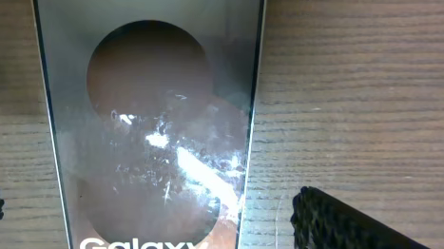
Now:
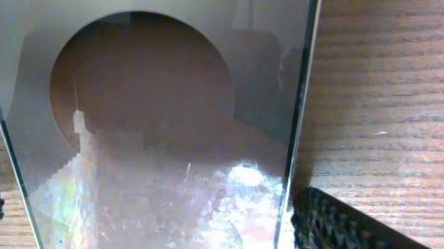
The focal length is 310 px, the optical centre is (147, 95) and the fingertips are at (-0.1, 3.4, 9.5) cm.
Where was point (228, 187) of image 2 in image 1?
[208, 147]
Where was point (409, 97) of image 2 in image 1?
[331, 83]
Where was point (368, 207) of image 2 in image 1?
[312, 167]
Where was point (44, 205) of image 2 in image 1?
[72, 165]
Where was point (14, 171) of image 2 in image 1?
[51, 139]
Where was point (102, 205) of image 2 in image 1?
[116, 164]
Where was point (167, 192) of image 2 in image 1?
[165, 152]
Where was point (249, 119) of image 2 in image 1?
[222, 94]
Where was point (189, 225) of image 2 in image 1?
[180, 179]
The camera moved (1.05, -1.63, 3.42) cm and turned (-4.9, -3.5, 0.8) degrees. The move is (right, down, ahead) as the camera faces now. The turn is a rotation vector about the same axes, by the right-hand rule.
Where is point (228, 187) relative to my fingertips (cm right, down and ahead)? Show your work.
In image 1: (208, 147)
Lens distortion: small
With the camera's turn undone = (208, 147) rotated by (4.9, 3.5, -0.8) degrees = (228, 120)
Shift in y = 120 - 187 = -67 px
Pixels from centre = 120 - 95 = 25 px
Depth = (focal length * move down - pixels from centre * move ahead) / shift = (310 * (-1.63) - 25 * 3.42) / (-67) = (-505.3 - 85.5) / (-67) = -590.8 / (-67) = 8.8 cm
Right of the camera = (x - centre x) * depth / focal length = (228 - 147) * 8.8 / 310 = 2.3 cm
Down from the camera = (y - centre y) * depth / focal length = (187 - 95) * 8.8 / 310 = 2.6 cm
Offset = (right, down, depth) - fingertips = (2.3, 2.6, 8.8) - (-0.1, 3.4, 9.5) = (2.4, -0.8, -0.7) cm
Is that point where the fingertips would close? maybe
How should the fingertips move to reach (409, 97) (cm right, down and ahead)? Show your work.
In image 1: (331, 83)
Lens distortion: small
With the camera's turn undone = (331, 83) rotated by (4.9, 3.5, -0.8) degrees = (359, 52)
Shift in x = 359 - 409 = -50 px
Pixels from centre = 359 - 147 = 212 px
Depth = (focal length * move right - pixels from centre * move ahead) / shift = (310 * 1.05 - 212 * 3.42) / (-50) = (325.5 - 725.04) / (-50) = -399.54 / (-50) = 8.0 cm
Right of the camera ~ 6.9 cm
Down from the camera ~ 0.1 cm
Offset = (right, down, depth) - fingertips = (6.9, 0.1, 8.0) - (-0.1, 3.4, 9.5) = (7.0, -3.3, -1.5) cm
Is that point where the fingertips would close? no
